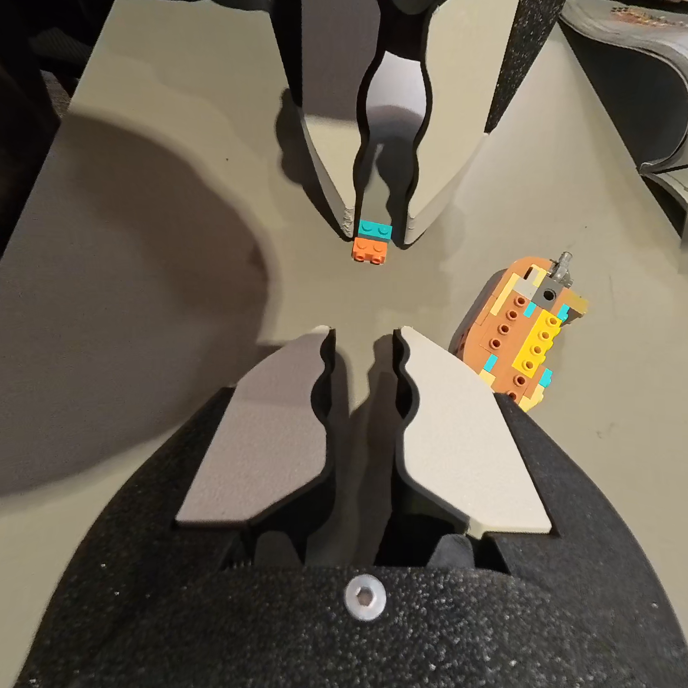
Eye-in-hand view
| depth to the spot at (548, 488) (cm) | 6.7 |
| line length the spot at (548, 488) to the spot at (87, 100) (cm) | 27.1 |
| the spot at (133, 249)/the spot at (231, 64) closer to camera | spot at (133, 249) |
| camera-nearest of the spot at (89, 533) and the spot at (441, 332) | spot at (89, 533) |
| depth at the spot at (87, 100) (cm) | 19.9 |
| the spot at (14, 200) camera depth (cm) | 19.0 |
